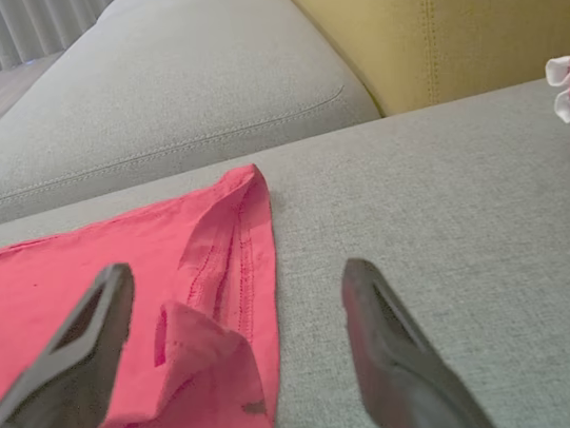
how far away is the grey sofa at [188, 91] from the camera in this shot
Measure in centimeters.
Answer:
61.3
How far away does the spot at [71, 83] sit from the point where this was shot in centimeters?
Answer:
76.6
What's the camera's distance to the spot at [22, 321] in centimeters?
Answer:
24.8
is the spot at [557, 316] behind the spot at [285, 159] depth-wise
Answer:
No
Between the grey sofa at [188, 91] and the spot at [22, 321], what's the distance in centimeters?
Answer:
41.6
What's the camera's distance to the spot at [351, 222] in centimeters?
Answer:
26.3
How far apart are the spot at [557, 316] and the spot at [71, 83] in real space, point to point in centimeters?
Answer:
75.0
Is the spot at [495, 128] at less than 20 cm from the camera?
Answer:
No
